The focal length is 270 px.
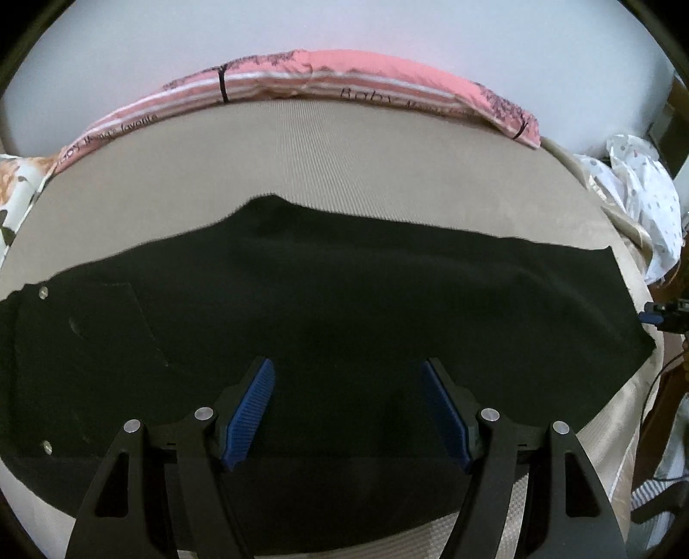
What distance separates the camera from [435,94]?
1.157 ft

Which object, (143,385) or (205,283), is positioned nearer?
(143,385)

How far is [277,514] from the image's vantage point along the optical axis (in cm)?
9.5

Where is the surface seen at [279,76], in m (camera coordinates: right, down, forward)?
(-0.099, -0.327, 0.298)

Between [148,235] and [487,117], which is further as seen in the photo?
[487,117]

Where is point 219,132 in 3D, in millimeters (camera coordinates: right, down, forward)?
(-168, -213, 283)

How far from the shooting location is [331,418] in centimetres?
12.7

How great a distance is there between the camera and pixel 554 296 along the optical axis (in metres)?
0.183

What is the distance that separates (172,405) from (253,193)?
0.631 ft

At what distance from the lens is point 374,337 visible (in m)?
0.154

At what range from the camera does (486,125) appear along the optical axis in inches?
17.23

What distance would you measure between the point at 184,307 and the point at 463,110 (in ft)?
1.791

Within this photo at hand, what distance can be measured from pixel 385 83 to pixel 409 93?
1.89 inches

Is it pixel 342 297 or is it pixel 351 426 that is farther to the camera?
pixel 342 297

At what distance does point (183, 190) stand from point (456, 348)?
0.925 feet

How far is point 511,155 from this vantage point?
15.27 inches

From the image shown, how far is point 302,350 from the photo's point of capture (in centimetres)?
14.4

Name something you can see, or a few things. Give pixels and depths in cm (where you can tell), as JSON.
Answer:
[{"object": "floral cushion", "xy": [17, 189]}, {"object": "black pants", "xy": [327, 310], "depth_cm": 15.8}, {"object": "crumpled white dotted cloth", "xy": [646, 207]}, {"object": "beige woven mattress", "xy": [345, 164], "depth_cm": 26.9}, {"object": "pink striped pillow", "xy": [327, 78], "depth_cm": 31.4}]
